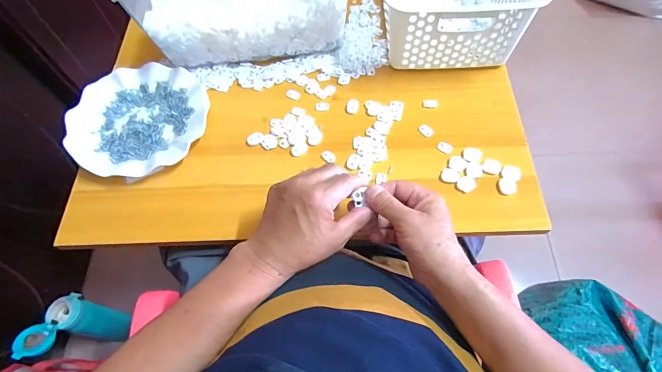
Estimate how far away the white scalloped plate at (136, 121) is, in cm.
50.5
